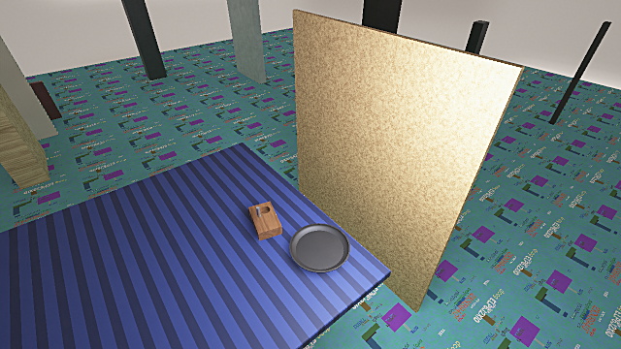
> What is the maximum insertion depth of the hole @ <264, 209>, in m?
0.018 m.
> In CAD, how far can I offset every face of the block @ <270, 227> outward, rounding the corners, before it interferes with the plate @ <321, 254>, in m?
0.042 m.
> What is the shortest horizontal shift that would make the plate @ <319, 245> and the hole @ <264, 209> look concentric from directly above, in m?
0.227 m.
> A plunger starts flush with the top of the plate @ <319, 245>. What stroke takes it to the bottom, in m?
0.013 m.
